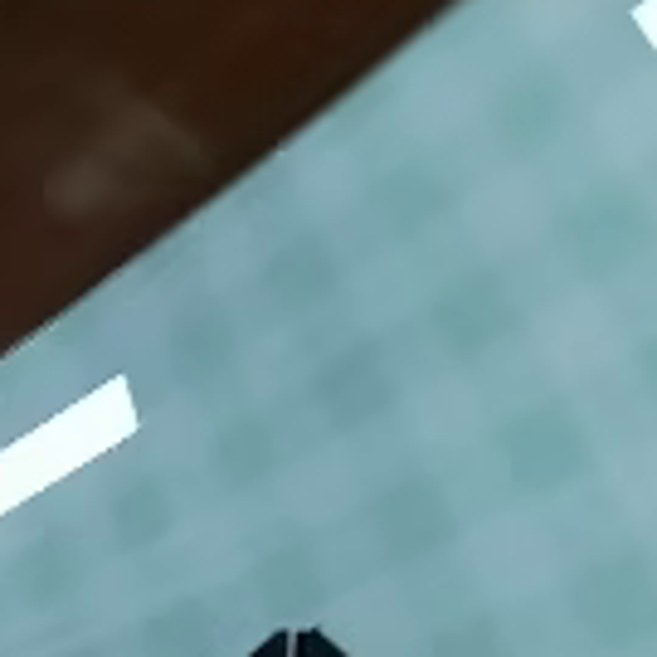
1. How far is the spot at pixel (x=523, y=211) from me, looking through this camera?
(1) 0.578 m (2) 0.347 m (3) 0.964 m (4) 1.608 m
(1) 0.578 m
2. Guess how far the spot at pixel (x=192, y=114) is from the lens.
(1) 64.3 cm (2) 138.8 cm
(1) 64.3 cm
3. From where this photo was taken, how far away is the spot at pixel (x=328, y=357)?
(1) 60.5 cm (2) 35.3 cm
(1) 60.5 cm
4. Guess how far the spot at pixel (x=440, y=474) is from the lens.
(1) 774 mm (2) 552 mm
(2) 552 mm
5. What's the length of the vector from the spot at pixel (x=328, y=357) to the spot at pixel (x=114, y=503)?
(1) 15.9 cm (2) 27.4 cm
(1) 15.9 cm
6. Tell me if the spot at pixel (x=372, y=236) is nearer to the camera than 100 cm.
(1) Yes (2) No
(1) Yes
